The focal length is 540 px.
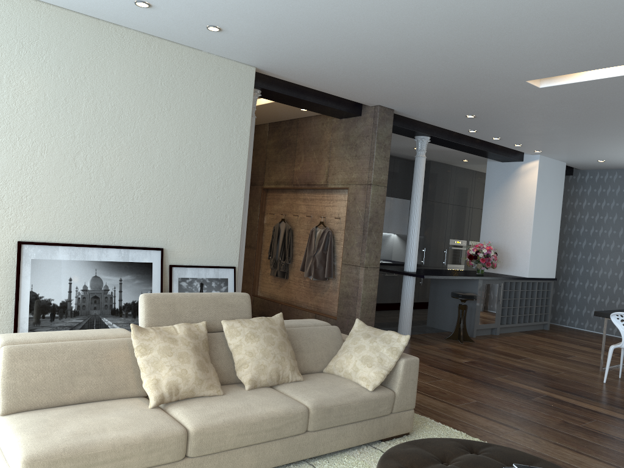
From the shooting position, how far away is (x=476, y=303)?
324 inches

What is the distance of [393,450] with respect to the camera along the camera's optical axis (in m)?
2.74

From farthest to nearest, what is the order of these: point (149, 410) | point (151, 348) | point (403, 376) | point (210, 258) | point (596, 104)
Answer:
1. point (596, 104)
2. point (210, 258)
3. point (403, 376)
4. point (151, 348)
5. point (149, 410)

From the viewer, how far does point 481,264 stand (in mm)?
8649

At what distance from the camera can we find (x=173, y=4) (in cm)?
400

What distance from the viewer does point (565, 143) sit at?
7.86 metres

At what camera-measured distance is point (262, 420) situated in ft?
9.94

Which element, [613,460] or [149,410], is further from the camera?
[613,460]

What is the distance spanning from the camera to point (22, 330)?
13.5ft

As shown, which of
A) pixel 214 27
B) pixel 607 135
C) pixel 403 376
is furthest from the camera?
pixel 607 135

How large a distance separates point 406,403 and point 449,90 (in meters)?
3.34

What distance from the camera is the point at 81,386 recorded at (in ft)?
9.56

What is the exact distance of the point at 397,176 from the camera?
35.3 feet

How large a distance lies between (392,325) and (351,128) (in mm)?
3394

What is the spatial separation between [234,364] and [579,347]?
662cm

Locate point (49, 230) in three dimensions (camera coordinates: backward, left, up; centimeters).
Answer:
(-431, 210, 3)

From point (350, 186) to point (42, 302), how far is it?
12.7ft

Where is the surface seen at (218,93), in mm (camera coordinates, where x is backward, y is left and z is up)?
(-5176, 896, 1345)

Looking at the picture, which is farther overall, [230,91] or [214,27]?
[230,91]

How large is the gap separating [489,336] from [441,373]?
9.52 feet

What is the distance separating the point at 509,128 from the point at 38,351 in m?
6.27

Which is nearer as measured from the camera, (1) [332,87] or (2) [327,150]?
(1) [332,87]

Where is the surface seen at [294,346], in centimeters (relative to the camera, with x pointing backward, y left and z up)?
(-389, 13, -81)
